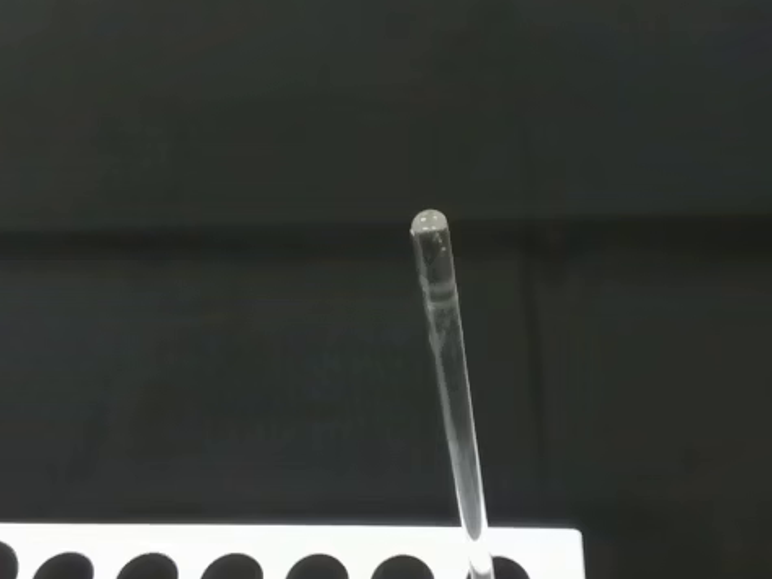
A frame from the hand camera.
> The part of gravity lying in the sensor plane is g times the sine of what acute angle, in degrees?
41
